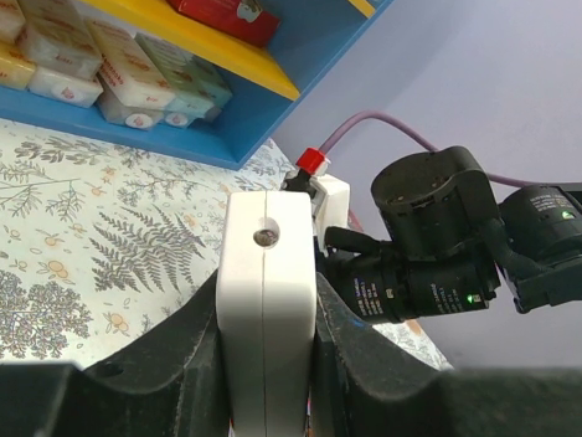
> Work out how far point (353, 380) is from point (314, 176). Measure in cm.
31.7 cm.
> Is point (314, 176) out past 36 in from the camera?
No.
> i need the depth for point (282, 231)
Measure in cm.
10.1 cm.
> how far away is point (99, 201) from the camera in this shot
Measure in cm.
44.0 cm.
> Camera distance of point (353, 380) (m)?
0.068 m.
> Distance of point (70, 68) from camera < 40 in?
Yes.
